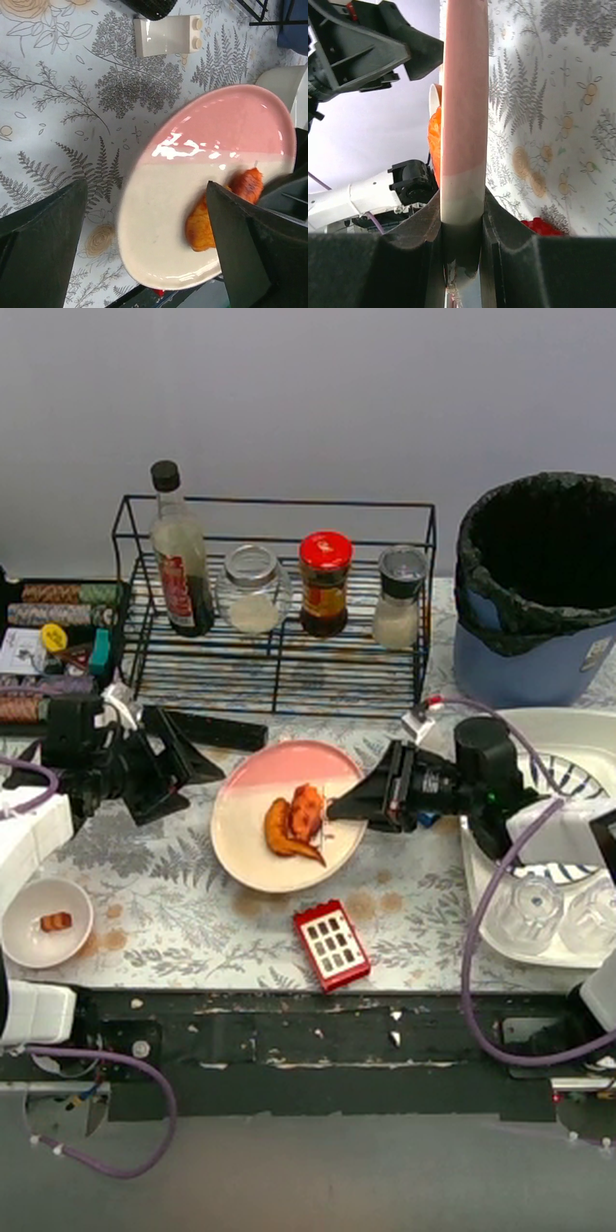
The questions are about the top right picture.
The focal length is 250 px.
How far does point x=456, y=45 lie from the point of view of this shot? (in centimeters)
I'd estimate 8.6 centimeters.
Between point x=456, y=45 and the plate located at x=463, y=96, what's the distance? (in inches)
My estimate is 0.7 inches.
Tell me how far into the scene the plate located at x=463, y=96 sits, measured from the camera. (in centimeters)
I'd say 8.6 centimeters.
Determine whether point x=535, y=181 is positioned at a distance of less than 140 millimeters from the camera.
nope
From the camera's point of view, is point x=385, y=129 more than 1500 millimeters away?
nope
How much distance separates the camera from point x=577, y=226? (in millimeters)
Point x=577, y=226 sits about 215 millimeters away.
